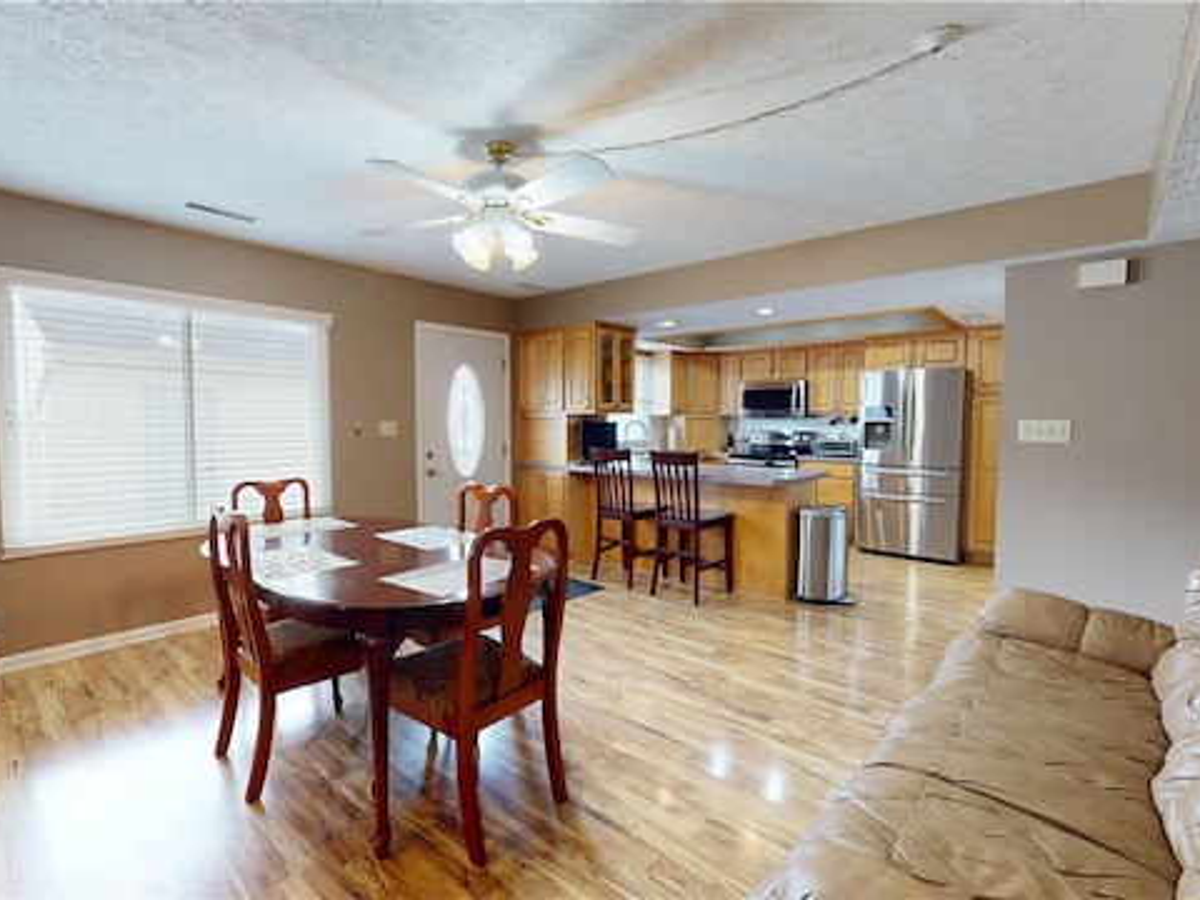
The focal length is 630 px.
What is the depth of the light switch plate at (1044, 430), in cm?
334.8
